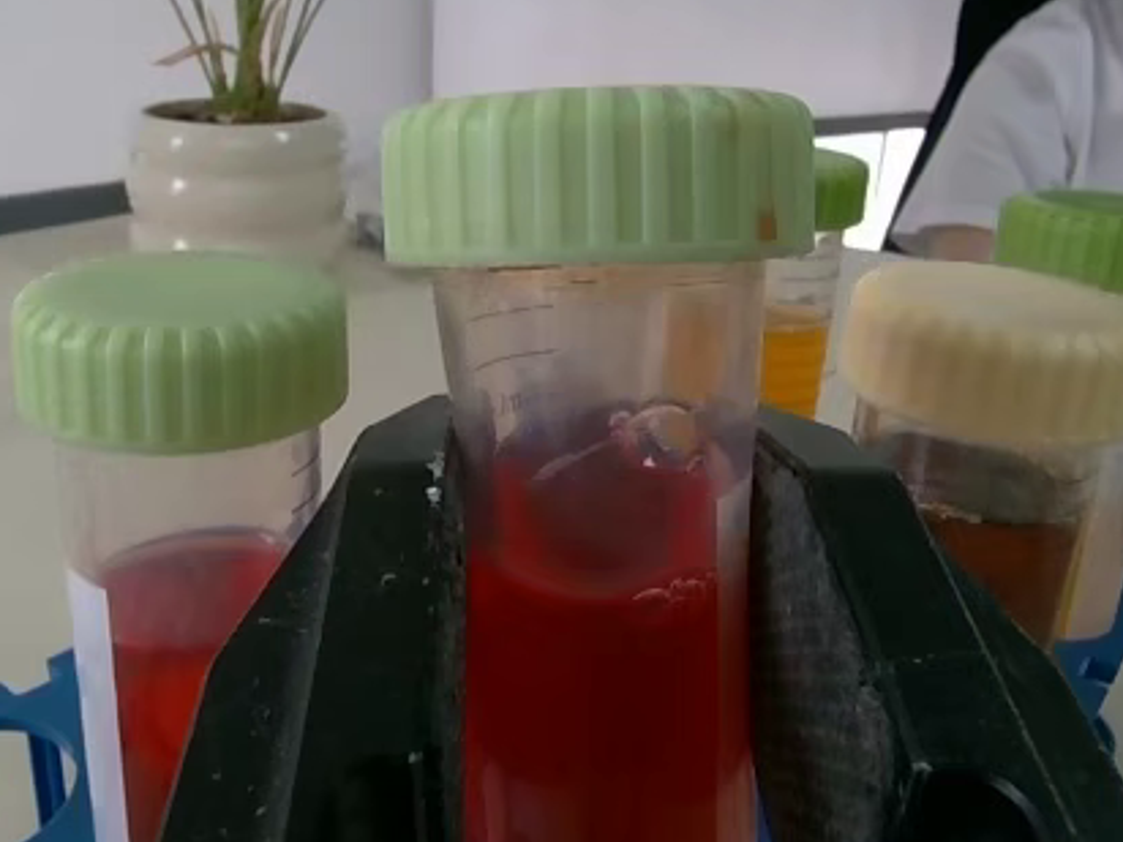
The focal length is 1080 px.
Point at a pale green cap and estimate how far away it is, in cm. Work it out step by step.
Location: (145, 350)
Edge pixels: (14, 354), (344, 354)
Size in pixels = 344 - 14 = 330 px
Real size ≈ 3.3 cm
Depth = focal length × real size / size in pixels = 1080 × 3.3 / 330 = 10.8 cm
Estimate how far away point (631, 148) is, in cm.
6.9
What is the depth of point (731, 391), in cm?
8.0
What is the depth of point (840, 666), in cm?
6.4
